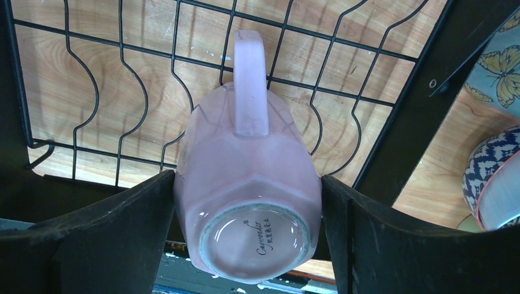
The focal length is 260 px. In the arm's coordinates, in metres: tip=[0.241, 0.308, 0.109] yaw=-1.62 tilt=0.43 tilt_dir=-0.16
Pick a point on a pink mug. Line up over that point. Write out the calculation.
Pink mug: pixel (248, 184)
Where the gripper would land: (246, 177)
Gap right in the picture ≈ 0.001 m
Gap up in the picture ≈ 0.024 m (measured in the arm's xy plane; from this camera angle, the point appears below the landing spot)
Picture right, in the arm's axes = (cos(yaw), sin(yaw)) = (cos(-1.62), sin(-1.62)) = (-0.049, -0.999)
Picture up, in the arm's axes = (-sin(yaw), cos(yaw)) = (0.999, -0.049)
Move = gap right × picture right + gap up × picture up = 0.001 × (-0.049, -0.999) + 0.024 × (0.999, -0.049) = (0.024, -0.002) m
New position = tip + move = (0.241, 0.308) + (0.024, -0.002) = (0.265, 0.306) m
Distance to move = √(0.024² + (-0.002)²) = 0.024 m
Already lined up (within 0.02 m)? 0.024 ≥ 0.02, so no
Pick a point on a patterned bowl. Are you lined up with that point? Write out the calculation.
Patterned bowl: pixel (490, 179)
Where the gripper would land: (246, 177)
Gap right in the picture ≈ 0.192 m
Gap up in the picture ≈ -0.035 m
Picture right, in the arm's axes = (cos(yaw), sin(yaw)) = (cos(-1.62), sin(-1.62)) = (-0.049, -0.999)
Picture up, in the arm's axes = (-sin(yaw), cos(yaw)) = (0.999, -0.049)
Move = gap right × picture right + gap up × picture up = 0.192 × (-0.049, -0.999) + (-0.035) × (0.999, -0.049) = (-0.044, -0.190) m
New position = tip + move = (0.241, 0.308) + (-0.044, -0.190) = (0.197, 0.118) m
Distance to move = √((-0.044)² + (-0.190)²) = 0.195 m
Lined up (within 0.02 m)? 0.195 ≥ 0.02, so no
